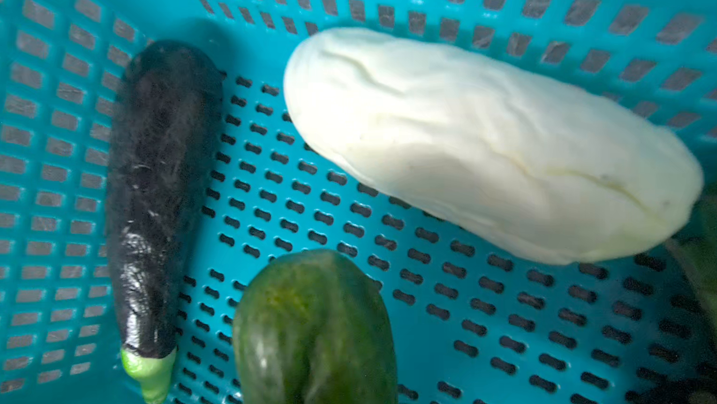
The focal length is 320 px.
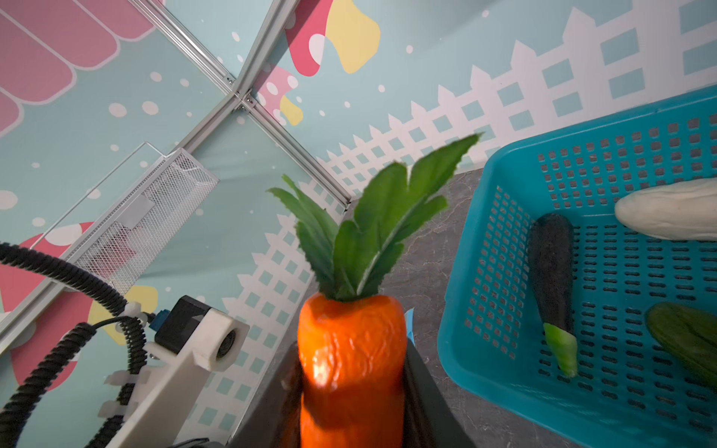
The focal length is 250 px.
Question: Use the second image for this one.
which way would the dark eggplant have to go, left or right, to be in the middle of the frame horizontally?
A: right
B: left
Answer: B: left

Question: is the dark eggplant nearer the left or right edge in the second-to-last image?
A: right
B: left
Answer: B: left

